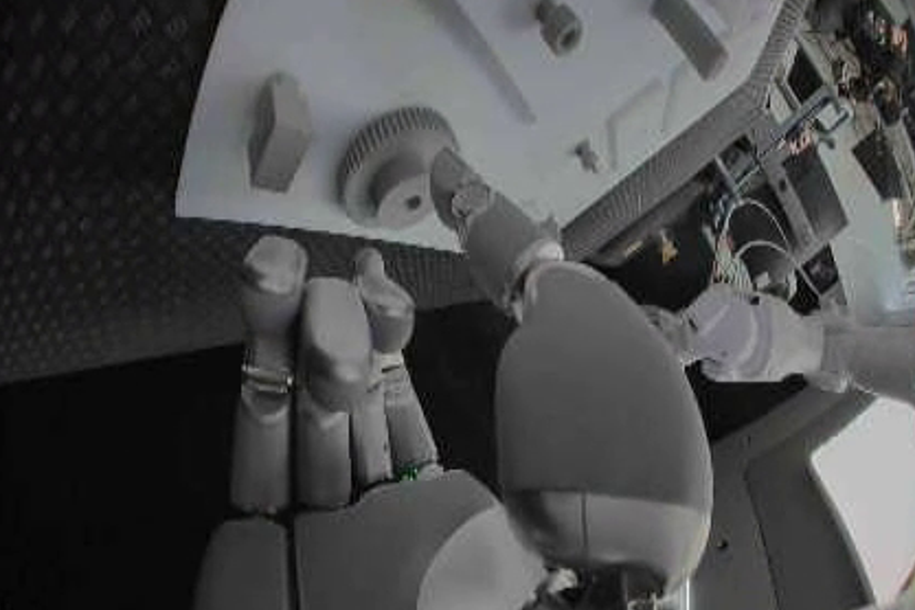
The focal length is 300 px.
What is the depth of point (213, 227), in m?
0.111
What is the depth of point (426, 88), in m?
0.109
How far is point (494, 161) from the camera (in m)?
0.177
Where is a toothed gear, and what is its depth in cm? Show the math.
Position in the image: (385, 174)
Opposite edges: (369, 225), (420, 108)
Size in pixels = √((420 − 369)² + (225 − 108)²) = 128 px
True size ≈ 5.4 cm
Distance = focal length × true size ÷ size in pixels = 300 × 5.4 ÷ 128 = 12.7 cm
